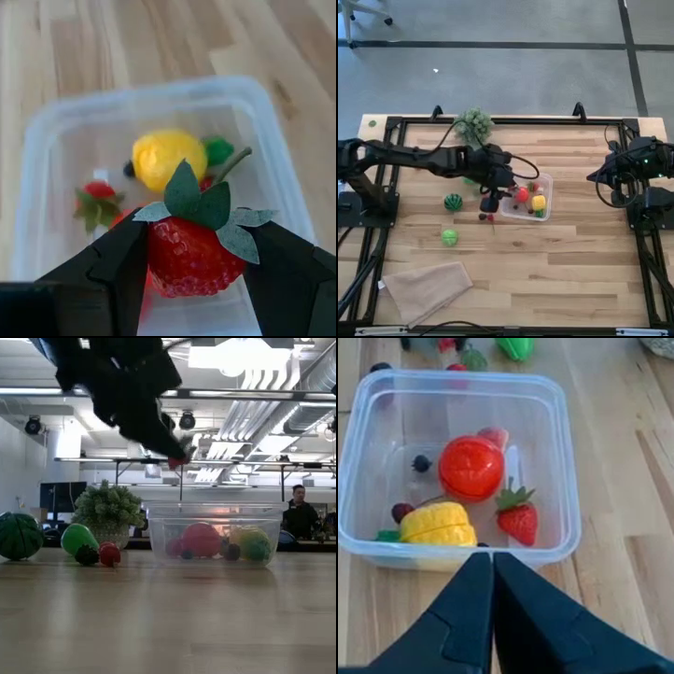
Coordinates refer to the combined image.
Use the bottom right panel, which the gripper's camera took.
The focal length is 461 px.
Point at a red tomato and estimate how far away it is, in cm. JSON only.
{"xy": [470, 468], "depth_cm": 36.7}
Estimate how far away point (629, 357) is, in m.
0.498
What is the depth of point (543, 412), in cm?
39.5
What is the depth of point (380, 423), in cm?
40.3
